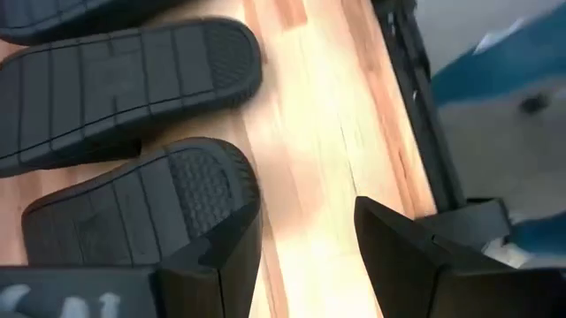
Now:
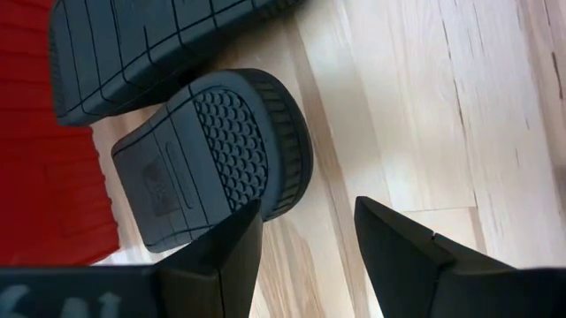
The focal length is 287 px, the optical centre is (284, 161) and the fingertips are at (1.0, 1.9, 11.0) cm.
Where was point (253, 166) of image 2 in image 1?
[220, 210]
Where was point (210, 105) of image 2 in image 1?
[185, 162]
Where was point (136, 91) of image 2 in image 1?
[88, 147]
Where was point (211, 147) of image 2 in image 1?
[181, 195]
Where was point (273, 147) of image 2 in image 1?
[239, 195]
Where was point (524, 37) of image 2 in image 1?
[384, 143]
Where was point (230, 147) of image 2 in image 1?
[200, 195]
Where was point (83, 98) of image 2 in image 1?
[23, 148]
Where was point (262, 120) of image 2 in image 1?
[231, 175]
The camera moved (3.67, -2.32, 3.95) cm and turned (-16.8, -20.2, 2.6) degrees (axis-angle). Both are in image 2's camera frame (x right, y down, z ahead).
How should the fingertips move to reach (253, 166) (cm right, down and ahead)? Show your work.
Match in image 1: (220, 210)
Lens distortion: small
With the camera's turn undone = (220, 210) rotated by (16.8, 20.2, -2.6) degrees = (324, 125)
Shift in x = 324 - 253 = 71 px
Pixels from centre = 324 - 284 = 40 px
Depth = (focal length * move right - pixels from centre * move ahead) / shift = (287 * 3.67 - 40 * 3.95) / 71 = (1053.29 - 158) / 71 = 895.29 / 71 = 12.6 cm
Right of the camera = (x - centre x) * depth / focal length = (253 - 284) * 12.6 / 287 = -1.4 cm
Down from the camera = (y - centre y) * depth / focal length = (166 - 161) * 12.6 / 287 = 0.2 cm
From the fingertips = (right, down, depth) - fingertips = (-1.4, 0.2, 12.6) - (1.0, 1.9, 11.0) = (-2.4, -1.7, 1.6) cm
If I closed now, would that point be between the fingertips? no
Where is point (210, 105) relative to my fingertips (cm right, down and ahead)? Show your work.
Match in image 1: (185, 162)
Lens distortion: small
With the camera's turn undone = (185, 162) rotated by (16.8, 20.2, -2.6) degrees = (287, 79)
Shift in x = 287 - 210 = 77 px
Pixels from centre = 287 - 284 = 3 px
Depth = (focal length * move right - pixels from centre * move ahead) / shift = (287 * 3.67 - 3 * 3.95) / 77 = (1053.29 - 11.85) / 77 = 1041.44 / 77 = 13.5 cm
Right of the camera = (x - centre x) * depth / focal length = (210 - 284) * 13.5 / 287 = -3.5 cm
Down from the camera = (y - centre y) * depth / focal length = (105 - 161) * 13.5 / 287 = -2.6 cm
From the fingertips = (right, down, depth) - fingertips = (-3.5, -2.6, 13.5) - (1.0, 1.9, 11.0) = (-4.5, -4.5, 2.5) cm
If I closed now, would that point be between the fingertips? no
